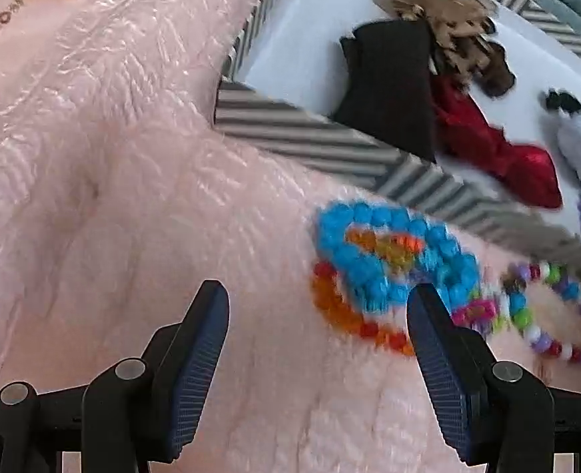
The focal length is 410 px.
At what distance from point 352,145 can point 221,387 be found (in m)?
0.105

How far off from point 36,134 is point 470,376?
0.525ft

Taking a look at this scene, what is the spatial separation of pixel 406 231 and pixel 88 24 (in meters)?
0.205

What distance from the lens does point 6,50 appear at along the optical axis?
0.173 meters

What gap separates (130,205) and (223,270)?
45 mm

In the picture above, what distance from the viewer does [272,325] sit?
15.2 centimetres

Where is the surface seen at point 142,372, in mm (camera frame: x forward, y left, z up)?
(78, 31, -29)

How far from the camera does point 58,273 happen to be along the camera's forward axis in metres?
0.136

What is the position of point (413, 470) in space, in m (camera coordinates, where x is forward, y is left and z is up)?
(0.140, -0.047, -0.095)

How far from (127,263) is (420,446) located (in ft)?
0.440

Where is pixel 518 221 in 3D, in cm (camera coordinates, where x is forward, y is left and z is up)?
(17.0, -10.5, 0.5)

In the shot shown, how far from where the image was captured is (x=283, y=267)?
163mm

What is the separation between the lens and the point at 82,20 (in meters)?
0.193

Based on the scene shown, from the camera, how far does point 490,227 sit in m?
0.182

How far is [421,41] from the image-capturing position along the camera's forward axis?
0.177 meters

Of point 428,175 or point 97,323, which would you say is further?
point 428,175

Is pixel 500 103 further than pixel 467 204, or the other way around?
pixel 500 103

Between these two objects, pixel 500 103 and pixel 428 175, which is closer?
pixel 428 175

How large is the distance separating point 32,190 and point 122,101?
57 millimetres

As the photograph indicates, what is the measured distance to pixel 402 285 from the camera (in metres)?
0.163

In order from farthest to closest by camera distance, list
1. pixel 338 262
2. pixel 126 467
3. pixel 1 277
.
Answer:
1. pixel 338 262
2. pixel 1 277
3. pixel 126 467

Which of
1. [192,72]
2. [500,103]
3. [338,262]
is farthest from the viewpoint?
[500,103]

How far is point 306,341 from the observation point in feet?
0.502
